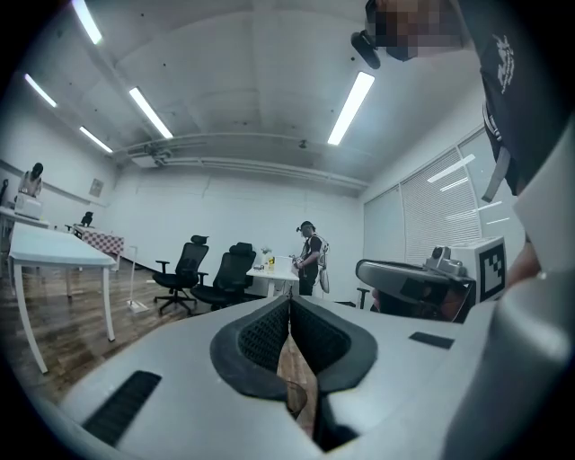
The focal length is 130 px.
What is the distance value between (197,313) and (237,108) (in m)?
3.493

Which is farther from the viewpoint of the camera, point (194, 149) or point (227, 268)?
point (194, 149)

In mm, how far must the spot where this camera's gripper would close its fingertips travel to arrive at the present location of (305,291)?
2079

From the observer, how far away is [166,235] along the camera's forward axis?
249.4 cm

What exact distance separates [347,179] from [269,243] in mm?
2118

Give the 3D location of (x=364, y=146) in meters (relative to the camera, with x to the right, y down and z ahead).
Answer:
(1.594, -1.749, 2.365)

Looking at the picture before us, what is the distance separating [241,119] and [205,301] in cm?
314.6

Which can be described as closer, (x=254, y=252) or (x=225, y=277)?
(x=225, y=277)

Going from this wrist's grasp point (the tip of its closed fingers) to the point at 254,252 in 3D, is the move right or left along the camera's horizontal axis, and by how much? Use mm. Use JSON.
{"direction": "left", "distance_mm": 673}

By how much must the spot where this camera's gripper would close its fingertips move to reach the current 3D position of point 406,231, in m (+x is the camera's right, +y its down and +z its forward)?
(1.758, -0.033, 1.540)

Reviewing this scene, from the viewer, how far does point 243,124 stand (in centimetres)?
231.5

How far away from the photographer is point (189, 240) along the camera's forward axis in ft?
8.398

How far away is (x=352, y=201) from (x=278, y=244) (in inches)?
82.01

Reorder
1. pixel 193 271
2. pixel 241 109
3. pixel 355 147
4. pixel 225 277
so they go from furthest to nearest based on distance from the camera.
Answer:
pixel 355 147 > pixel 241 109 > pixel 225 277 > pixel 193 271

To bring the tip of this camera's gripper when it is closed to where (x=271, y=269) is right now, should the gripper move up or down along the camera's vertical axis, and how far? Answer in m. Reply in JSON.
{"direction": "down", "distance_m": 0.509}

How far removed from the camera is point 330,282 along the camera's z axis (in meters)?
2.716

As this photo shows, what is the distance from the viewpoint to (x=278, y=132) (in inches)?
97.20

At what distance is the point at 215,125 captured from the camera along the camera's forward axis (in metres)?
2.299

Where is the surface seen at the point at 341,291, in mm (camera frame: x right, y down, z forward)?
(1169, 1350, 2703)

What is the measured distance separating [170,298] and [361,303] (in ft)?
8.261

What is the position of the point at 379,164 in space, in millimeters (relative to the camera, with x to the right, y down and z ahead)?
(1950, -1396, 2414)

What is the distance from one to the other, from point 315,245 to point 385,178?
1.970 metres

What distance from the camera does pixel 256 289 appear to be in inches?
102.33

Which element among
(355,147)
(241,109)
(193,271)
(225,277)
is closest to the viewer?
(193,271)

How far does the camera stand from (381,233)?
224.0 centimetres

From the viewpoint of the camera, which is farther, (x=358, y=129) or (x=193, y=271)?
(x=358, y=129)

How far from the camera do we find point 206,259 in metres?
2.556
